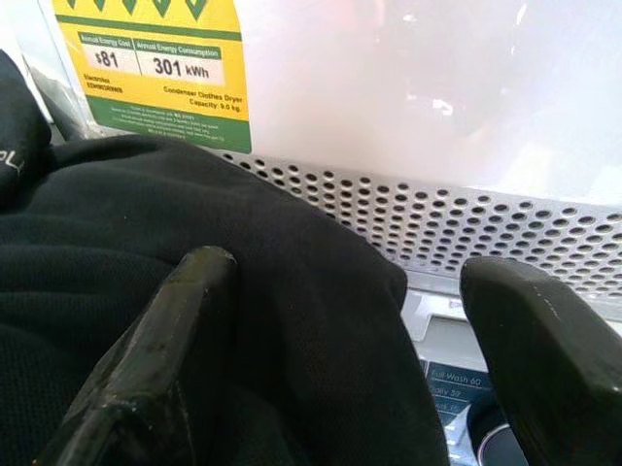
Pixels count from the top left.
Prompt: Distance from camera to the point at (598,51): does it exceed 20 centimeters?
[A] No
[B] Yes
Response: A

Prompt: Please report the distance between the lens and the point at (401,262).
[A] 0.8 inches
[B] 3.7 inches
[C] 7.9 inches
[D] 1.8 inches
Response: C

